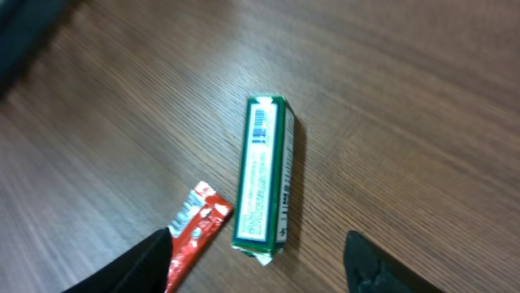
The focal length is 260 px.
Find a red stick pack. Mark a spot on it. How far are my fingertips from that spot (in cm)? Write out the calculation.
Where the fingertips would meet: at (257, 242), depth ≈ 9.5 cm
Red stick pack: at (197, 222), depth ≈ 18.9 cm
Ahead = object depth - fingertip depth = 18.9 - 9.5 = 9.4 cm
Right of the fingertips ≈ -4.3 cm
Down from the fingertips ≈ 2.0 cm
Distance = √(ahead² + right² + down²) = √(9.4² + (-4.3)² + 2.0²) = 10.5 cm
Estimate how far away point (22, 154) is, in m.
0.262
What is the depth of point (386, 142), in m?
0.176
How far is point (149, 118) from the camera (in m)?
0.231
